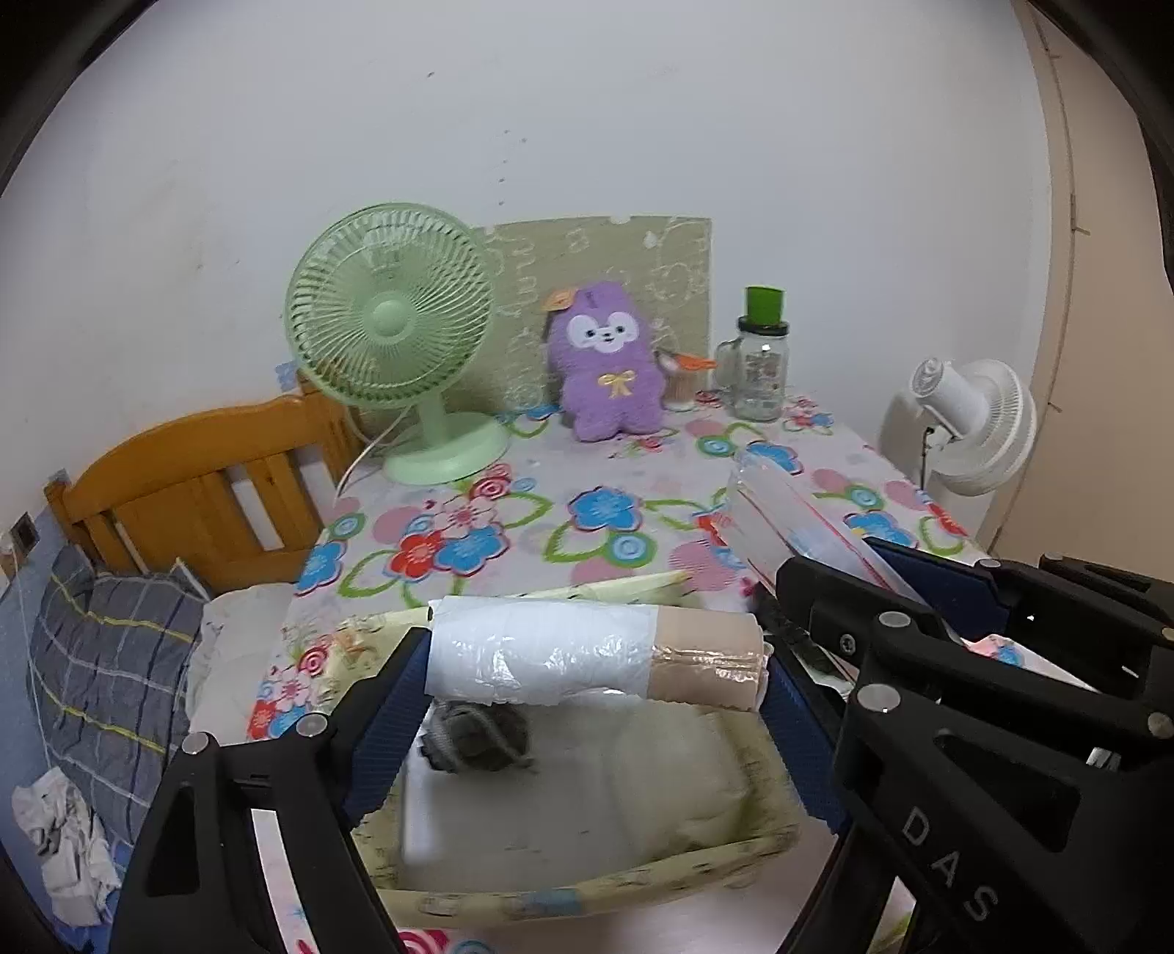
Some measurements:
Input: To blur out the green lid for privacy, which half of the image can stay sharp, left or right? Format: JSON
Output: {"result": "left"}
Input: Going from the bottom of the image toward the top, which do you get to later: the dark grey wad or the purple plush? Format: JSON
Output: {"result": "the purple plush"}
Input: Which edge of the photo, right or left, is the green lid nearer to? Format: JSON
Output: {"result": "right"}
Input: Suppose someone pokes the green desk fan so it slides right in the picture; does it go away from the centre or toward the centre of the frame? Format: JSON
Output: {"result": "toward the centre"}
Input: Does the green lid fail to be farther from the lens than the dark grey wad? Format: JSON
Output: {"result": "no"}
